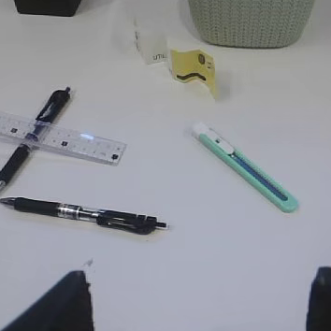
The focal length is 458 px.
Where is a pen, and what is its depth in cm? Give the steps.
Position in the image: (83, 214)
Opposite edges: (2, 204), (166, 228)
Size in the image = √((166 - 2)² + (228 - 204)²) = 166 px
Actual size ≈ 14.6 cm
Distance = focal length · actual size / size in the image = 458 · 14.6 / 166 = 40.3 cm
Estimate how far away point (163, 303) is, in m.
0.347
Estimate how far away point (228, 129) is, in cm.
45.9
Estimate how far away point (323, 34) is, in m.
0.554
